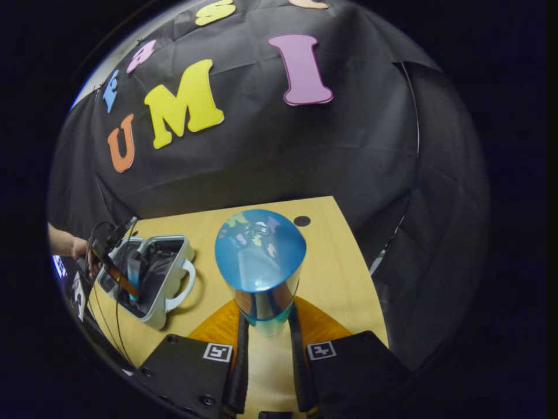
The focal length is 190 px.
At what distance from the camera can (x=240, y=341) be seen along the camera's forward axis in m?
0.080

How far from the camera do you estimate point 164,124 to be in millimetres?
603

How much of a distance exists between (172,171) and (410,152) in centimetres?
104.6

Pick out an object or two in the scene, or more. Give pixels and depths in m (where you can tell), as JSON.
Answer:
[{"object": "tube", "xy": [133, 273]}, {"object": "yellow wooden table", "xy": [342, 279], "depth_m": 0.422}, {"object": "shiny blue cap", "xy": [260, 251], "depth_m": 0.070}, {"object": "small white suitcase", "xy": [168, 294], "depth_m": 0.376}]

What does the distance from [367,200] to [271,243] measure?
853mm

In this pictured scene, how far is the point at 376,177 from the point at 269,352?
2.651 ft

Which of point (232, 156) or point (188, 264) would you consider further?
point (232, 156)

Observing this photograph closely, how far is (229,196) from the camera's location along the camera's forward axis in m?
0.795

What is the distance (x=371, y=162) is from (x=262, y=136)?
0.452 meters

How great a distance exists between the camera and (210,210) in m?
0.836

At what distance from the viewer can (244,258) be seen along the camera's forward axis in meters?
0.068

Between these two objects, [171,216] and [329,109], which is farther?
[171,216]

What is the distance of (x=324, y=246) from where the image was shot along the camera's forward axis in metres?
0.540

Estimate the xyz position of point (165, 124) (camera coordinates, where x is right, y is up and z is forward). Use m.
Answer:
(-0.442, 0.409, 0.603)

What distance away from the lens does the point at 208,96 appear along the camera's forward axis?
1.839 ft

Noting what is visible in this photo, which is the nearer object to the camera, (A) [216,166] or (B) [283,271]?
(B) [283,271]

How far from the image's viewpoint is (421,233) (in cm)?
74.4

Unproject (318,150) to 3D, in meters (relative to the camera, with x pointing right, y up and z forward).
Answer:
(0.150, 0.255, 0.684)
